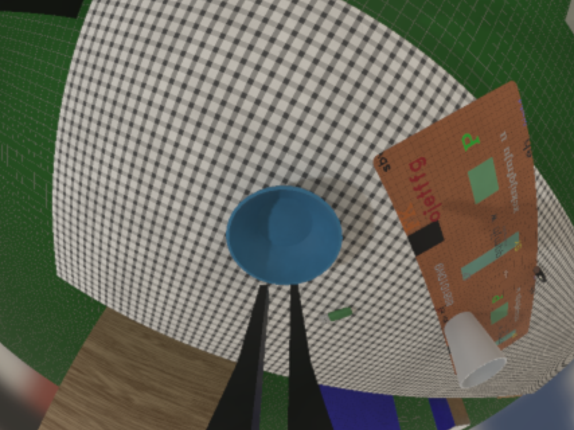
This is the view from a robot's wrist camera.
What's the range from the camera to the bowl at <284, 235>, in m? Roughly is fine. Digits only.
0.29
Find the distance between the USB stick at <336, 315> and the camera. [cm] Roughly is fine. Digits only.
34
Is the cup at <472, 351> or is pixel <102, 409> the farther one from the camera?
pixel <102, 409>
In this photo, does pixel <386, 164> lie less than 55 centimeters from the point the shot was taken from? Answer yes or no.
yes
